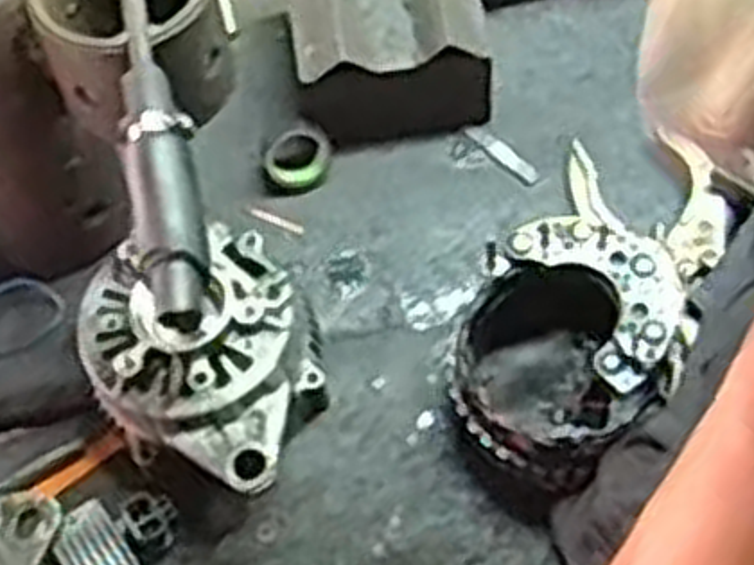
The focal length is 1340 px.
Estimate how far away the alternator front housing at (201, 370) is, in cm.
75.4
